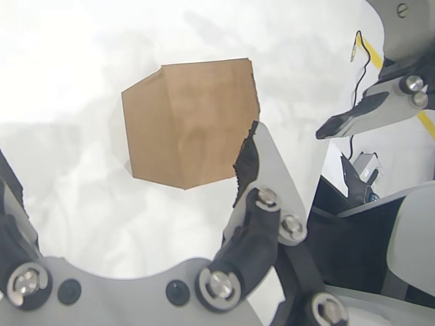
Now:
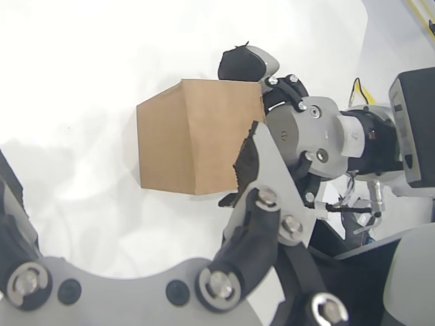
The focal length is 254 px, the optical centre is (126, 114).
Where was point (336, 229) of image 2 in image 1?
[338, 187]
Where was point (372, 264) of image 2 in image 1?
[375, 222]
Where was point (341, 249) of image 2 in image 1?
[344, 207]
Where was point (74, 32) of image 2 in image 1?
[47, 20]
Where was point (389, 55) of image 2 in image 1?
hidden
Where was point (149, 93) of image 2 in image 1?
[135, 77]
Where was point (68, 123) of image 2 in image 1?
[51, 119]
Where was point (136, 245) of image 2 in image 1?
[133, 232]
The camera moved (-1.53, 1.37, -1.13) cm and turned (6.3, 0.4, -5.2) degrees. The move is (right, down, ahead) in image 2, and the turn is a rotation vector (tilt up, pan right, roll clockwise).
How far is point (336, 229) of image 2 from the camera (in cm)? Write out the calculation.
Match in image 1: (338, 187)
Lens distortion: too large to triangulate
Estimated depth ≈ 66.1 cm
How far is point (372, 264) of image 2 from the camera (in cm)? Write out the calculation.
Match in image 1: (375, 222)
Lens distortion: too large to triangulate
Estimated depth ≈ 47.3 cm
